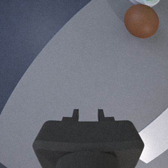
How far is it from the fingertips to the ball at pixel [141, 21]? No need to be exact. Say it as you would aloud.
one hundred seventy-five millimetres

